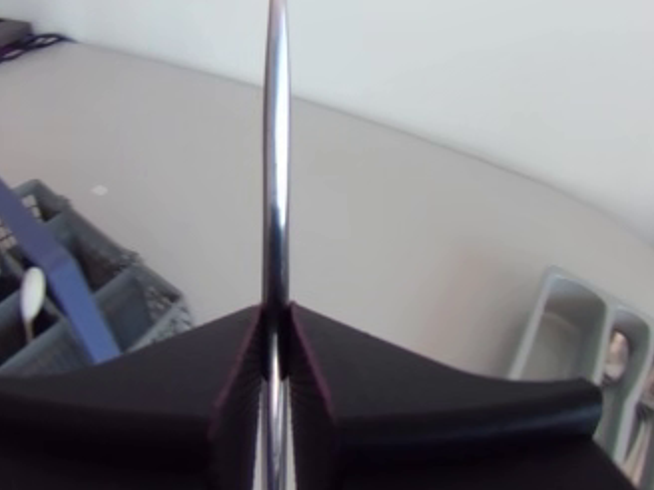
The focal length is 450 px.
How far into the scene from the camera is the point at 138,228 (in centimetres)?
50.8

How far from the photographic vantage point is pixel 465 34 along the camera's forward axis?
60.2cm

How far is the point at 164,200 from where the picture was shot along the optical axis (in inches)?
21.58

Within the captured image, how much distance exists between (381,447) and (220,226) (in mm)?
505

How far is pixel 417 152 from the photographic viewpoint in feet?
2.286

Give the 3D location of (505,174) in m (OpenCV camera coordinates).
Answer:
(0.289, -0.107, 0.685)

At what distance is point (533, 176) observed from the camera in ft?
2.287

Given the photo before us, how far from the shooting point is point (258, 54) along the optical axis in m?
0.768

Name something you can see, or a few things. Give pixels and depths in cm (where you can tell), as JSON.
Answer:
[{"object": "knife", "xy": [274, 80]}, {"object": "organizer", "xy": [563, 323], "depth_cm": 46.9}]

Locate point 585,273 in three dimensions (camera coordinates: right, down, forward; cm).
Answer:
(34.9, 4.7, 54.2)

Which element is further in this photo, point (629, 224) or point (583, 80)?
point (629, 224)

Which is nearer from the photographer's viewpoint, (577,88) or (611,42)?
(611,42)

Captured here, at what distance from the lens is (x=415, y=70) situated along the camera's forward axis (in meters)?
0.672

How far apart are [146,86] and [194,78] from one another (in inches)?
3.78

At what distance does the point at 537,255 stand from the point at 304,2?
0.530 meters

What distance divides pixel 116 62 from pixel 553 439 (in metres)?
1.007

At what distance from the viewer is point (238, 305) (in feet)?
1.484
